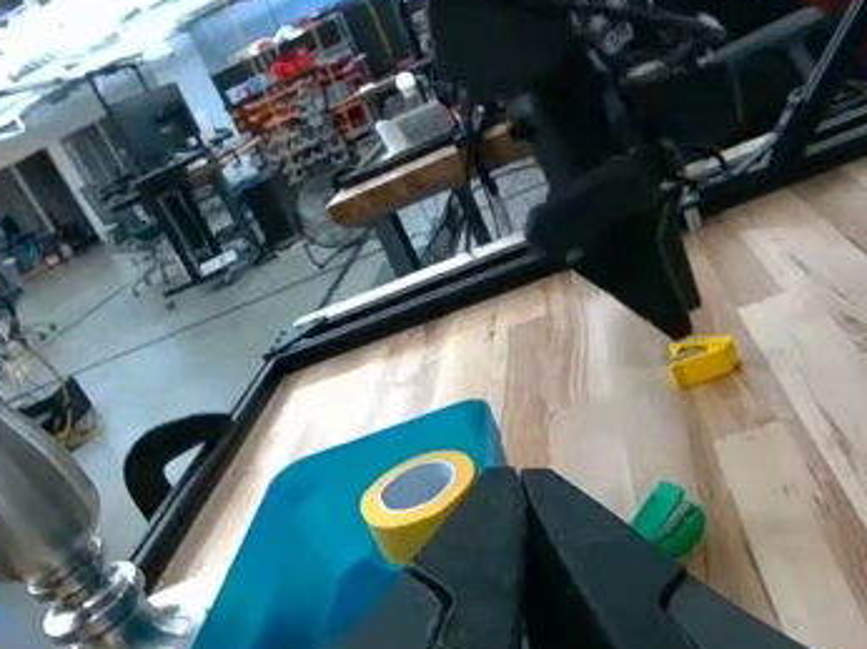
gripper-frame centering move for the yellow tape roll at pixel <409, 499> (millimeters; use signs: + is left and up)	32, -139
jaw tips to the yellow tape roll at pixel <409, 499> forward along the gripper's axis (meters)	0.265
